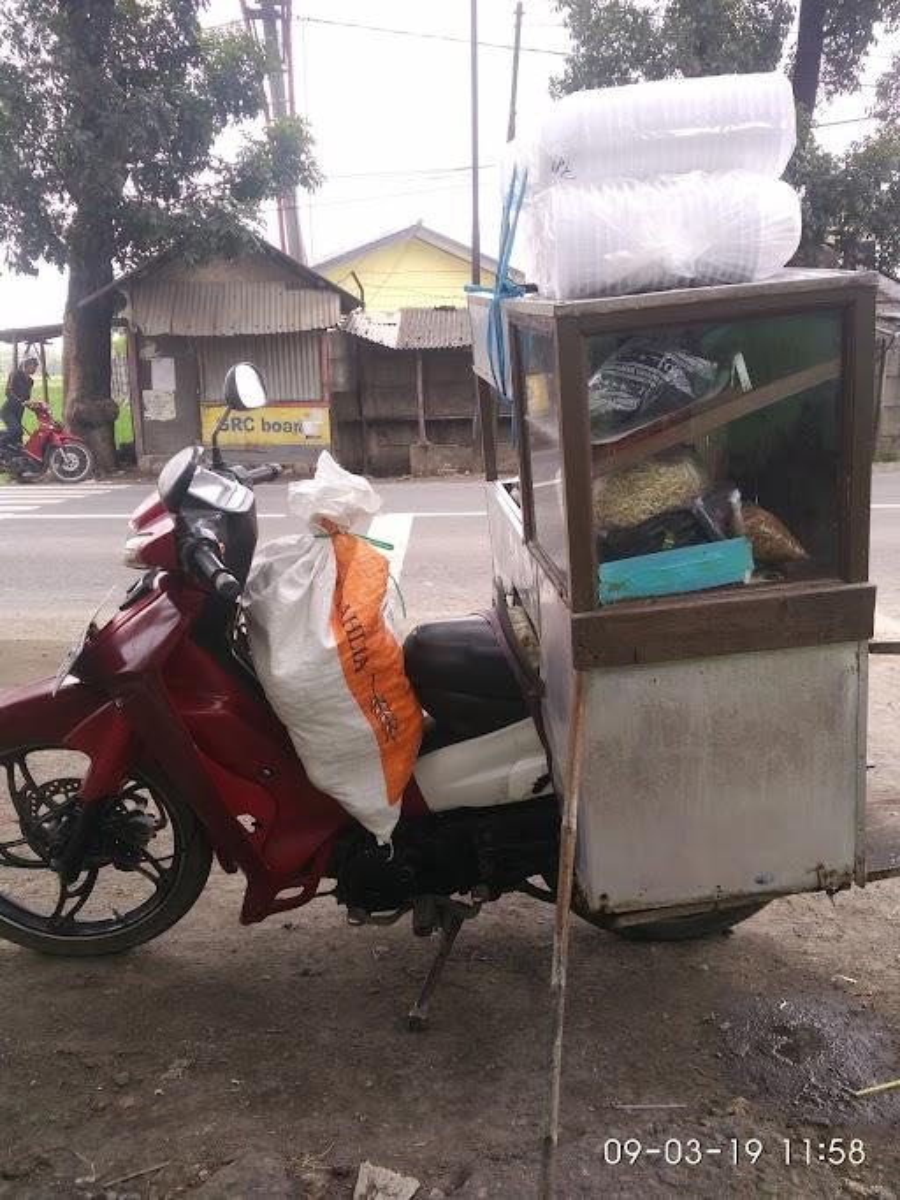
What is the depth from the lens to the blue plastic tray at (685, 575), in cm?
192.4
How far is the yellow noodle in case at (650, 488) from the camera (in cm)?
191.5
